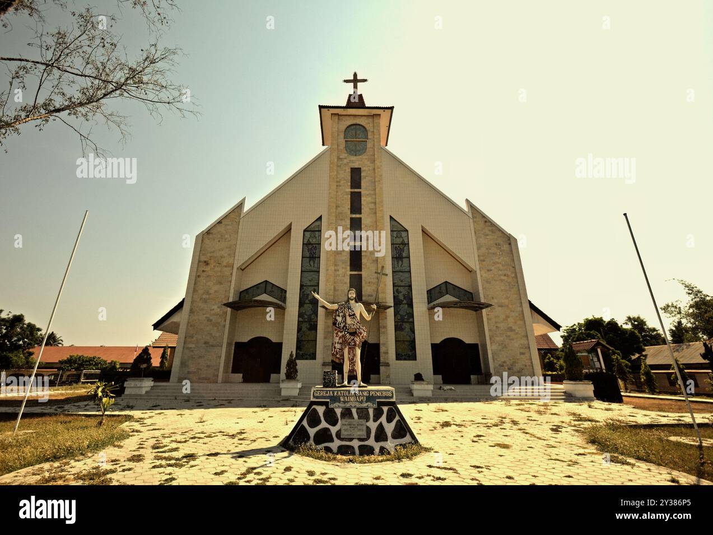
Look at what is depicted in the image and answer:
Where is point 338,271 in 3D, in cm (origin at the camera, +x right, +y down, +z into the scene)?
(-135, 27, 2227)

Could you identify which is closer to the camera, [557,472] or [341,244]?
[557,472]

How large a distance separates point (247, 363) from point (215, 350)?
241 cm

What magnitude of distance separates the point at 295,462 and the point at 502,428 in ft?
22.9

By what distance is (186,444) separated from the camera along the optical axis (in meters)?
7.44

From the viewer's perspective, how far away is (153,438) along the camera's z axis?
319 inches

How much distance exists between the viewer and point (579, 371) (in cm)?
1749

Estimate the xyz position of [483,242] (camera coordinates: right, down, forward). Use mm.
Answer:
(9516, -1903, 23362)

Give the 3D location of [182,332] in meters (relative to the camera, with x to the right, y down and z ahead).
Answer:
(-11.53, 4.24, 20.46)

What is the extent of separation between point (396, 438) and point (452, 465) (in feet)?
5.21

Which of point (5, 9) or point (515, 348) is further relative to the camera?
point (515, 348)

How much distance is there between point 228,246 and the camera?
74.4ft

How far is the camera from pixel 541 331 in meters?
24.2

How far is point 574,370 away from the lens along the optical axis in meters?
17.6

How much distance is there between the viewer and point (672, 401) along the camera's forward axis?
17035 mm

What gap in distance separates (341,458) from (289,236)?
63.2ft

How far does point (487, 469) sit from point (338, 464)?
9.49ft

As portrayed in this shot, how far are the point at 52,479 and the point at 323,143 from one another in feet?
103

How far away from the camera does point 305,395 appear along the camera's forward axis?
16610 mm

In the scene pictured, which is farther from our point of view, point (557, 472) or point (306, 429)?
point (306, 429)

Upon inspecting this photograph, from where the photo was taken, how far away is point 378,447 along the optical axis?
7188 mm
